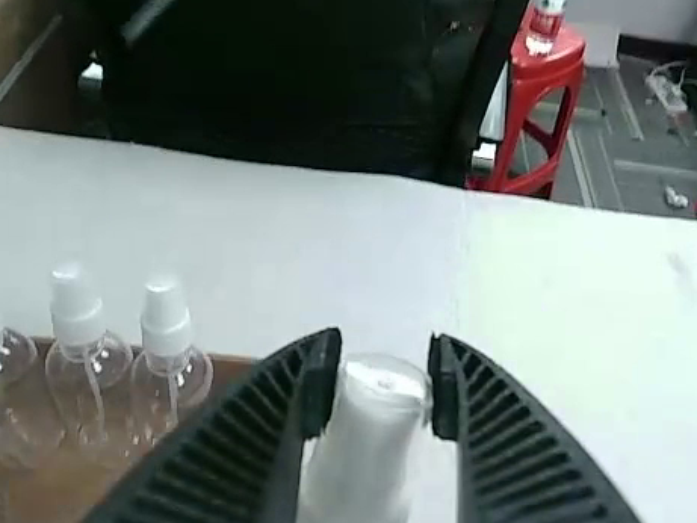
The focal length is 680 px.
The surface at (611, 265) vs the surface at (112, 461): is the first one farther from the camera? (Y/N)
Y
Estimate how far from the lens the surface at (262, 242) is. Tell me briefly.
53.0 centimetres or so.
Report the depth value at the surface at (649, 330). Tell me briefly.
50.3 centimetres or so.
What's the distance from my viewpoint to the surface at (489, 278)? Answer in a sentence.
The surface at (489, 278) sits about 52.5 centimetres away.
